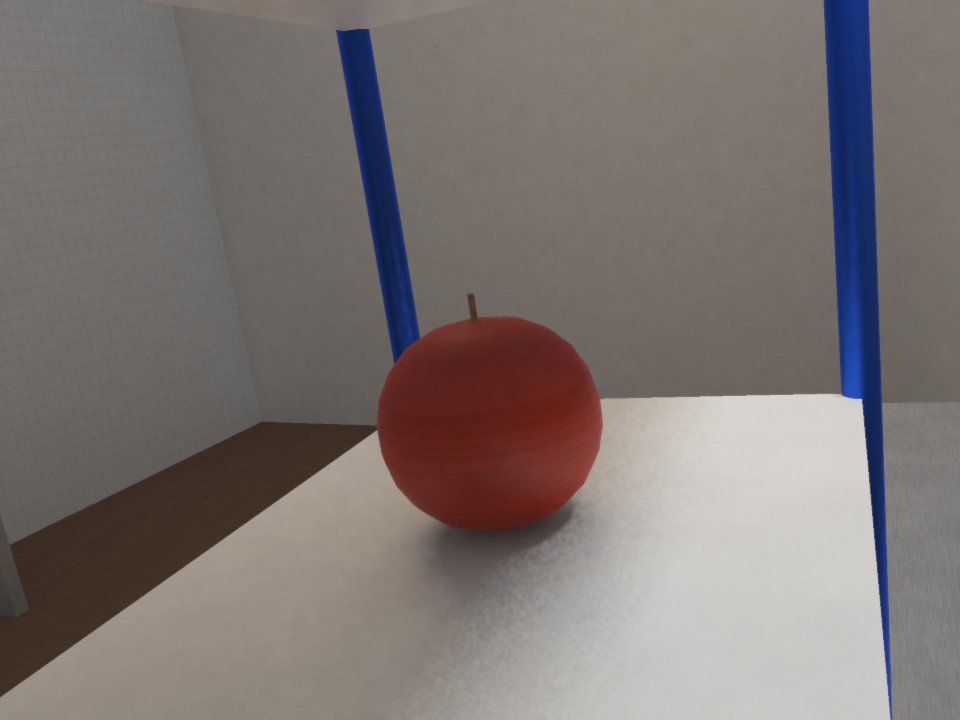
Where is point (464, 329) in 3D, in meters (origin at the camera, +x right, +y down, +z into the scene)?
(-0.006, -0.011, 0.296)

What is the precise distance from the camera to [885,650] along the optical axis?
1.386 ft

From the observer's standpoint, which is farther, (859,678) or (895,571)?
(895,571)

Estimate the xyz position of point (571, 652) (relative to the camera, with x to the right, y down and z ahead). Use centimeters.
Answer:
(2.5, 8.0, 22.9)

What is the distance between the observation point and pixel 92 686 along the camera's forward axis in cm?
24.8

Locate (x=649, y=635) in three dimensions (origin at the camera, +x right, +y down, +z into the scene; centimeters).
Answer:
(4.7, 7.7, 23.2)

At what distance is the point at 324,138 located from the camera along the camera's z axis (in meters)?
3.812

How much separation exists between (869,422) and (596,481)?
0.147 metres

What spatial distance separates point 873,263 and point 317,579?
27.7 cm

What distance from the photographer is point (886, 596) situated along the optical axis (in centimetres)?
41.7

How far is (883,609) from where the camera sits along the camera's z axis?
417 mm

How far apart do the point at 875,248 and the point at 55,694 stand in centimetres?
36.3

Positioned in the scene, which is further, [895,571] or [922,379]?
[922,379]

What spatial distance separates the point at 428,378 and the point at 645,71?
9.989 feet

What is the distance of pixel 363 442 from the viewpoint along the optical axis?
1.433 feet

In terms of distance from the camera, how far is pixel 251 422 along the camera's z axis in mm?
4445

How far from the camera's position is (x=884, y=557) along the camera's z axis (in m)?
0.411

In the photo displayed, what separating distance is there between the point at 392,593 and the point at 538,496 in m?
0.058

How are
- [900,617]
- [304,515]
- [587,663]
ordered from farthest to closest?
[900,617], [304,515], [587,663]

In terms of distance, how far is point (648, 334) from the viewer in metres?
3.339

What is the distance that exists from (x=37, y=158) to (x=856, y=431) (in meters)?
3.740

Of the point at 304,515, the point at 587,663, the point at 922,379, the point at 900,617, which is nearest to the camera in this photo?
the point at 587,663
